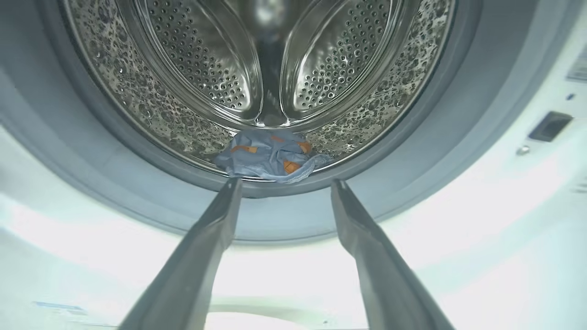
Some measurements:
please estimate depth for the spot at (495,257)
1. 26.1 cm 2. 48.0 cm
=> 1
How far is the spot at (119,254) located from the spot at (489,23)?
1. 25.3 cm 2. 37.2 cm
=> 2
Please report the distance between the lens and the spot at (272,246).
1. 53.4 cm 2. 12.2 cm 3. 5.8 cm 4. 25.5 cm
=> 4
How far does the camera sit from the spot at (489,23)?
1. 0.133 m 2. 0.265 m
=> 1
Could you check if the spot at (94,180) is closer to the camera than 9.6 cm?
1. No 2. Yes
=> 1
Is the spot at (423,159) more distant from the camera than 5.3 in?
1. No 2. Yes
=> 2
